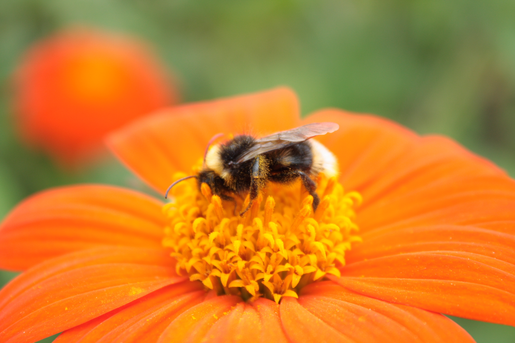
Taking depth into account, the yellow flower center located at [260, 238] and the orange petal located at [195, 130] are 27 millimetres apart.
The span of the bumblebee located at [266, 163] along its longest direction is 17 millimetres.
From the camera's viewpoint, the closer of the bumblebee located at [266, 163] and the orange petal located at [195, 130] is the bumblebee.
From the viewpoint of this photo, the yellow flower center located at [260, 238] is 74 millimetres away.
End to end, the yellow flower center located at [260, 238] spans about 20 millimetres.
